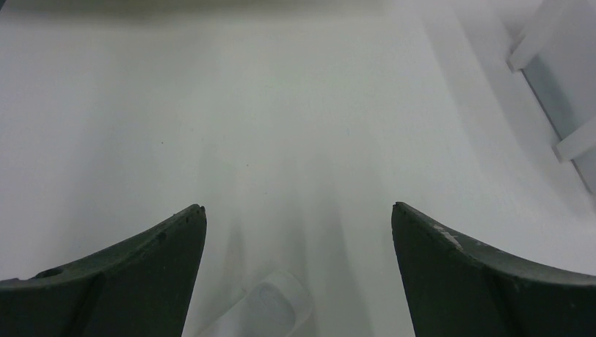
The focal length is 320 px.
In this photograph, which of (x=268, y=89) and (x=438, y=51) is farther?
(x=438, y=51)

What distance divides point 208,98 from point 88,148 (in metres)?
0.095

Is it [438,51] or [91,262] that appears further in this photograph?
[438,51]

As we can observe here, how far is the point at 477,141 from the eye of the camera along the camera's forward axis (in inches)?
9.20

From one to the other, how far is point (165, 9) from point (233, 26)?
7.4cm

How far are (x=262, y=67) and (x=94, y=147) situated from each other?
0.473 feet

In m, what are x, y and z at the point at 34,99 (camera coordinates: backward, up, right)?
(-0.258, 0.056, -0.213)

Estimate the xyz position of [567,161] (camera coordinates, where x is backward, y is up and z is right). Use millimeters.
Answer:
(-221, 5, 192)

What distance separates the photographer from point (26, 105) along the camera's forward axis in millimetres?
255

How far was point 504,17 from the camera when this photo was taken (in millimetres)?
305

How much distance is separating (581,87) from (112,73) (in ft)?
1.176

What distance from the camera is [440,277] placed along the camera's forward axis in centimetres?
9.7

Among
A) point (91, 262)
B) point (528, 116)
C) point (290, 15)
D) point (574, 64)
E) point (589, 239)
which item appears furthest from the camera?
point (290, 15)

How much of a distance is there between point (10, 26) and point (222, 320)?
0.344 meters

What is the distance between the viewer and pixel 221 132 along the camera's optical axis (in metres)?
0.240

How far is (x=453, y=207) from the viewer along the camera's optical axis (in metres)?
0.208

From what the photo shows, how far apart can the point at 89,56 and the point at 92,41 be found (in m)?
0.021

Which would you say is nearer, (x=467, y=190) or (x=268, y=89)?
(x=467, y=190)

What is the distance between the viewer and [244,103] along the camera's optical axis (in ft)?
0.833

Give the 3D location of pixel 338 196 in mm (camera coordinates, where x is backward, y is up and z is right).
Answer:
(-213, -19, 27)

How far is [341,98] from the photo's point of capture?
0.255 meters

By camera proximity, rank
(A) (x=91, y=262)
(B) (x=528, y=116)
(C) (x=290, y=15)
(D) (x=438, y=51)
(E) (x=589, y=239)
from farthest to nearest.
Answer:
(C) (x=290, y=15), (D) (x=438, y=51), (B) (x=528, y=116), (E) (x=589, y=239), (A) (x=91, y=262)

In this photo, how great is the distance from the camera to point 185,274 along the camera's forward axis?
0.397 feet
